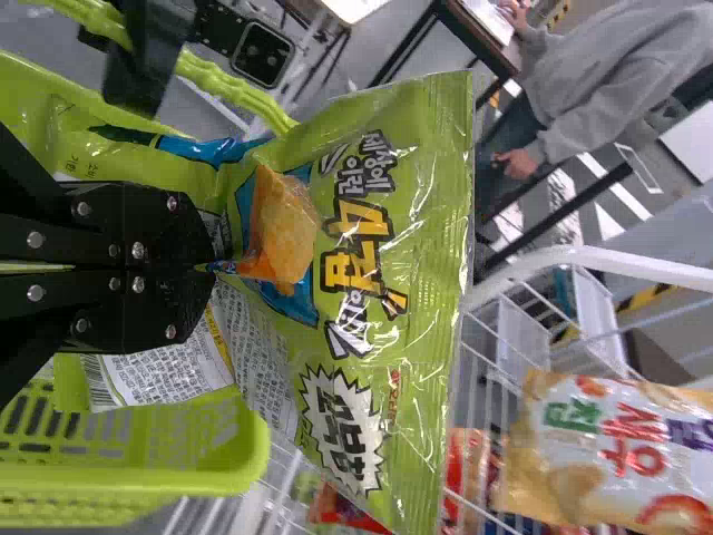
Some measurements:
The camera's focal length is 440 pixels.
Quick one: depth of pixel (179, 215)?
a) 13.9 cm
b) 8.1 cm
a
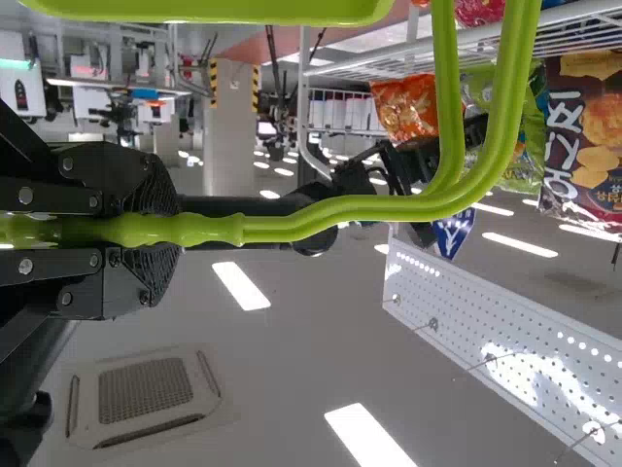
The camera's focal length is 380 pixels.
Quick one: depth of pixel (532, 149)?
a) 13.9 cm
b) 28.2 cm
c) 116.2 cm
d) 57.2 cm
d
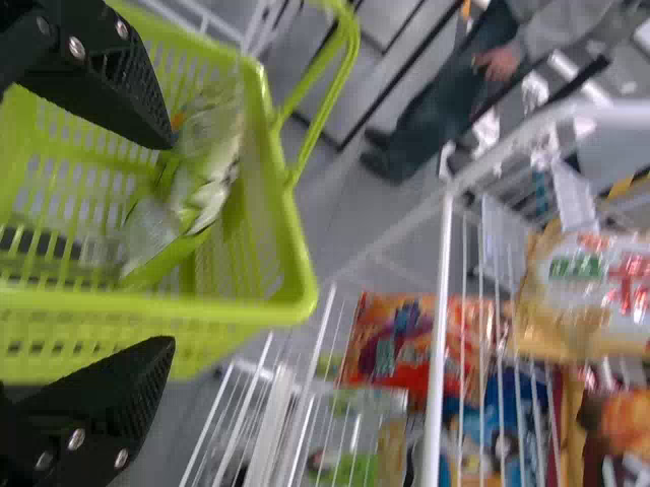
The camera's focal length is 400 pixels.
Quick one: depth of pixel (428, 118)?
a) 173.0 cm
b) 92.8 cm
a
